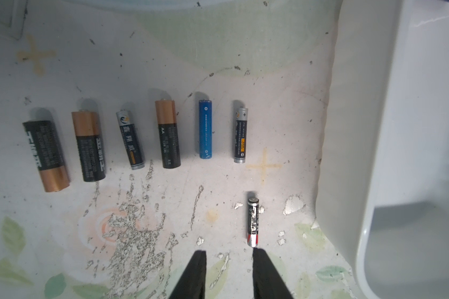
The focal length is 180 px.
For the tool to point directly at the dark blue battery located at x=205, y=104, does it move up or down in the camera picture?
up

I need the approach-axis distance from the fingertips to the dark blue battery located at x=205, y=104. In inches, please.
approx. 2.8 inches

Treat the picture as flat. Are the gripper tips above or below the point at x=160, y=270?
above

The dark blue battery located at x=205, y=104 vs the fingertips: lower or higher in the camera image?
higher

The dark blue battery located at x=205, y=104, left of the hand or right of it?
left

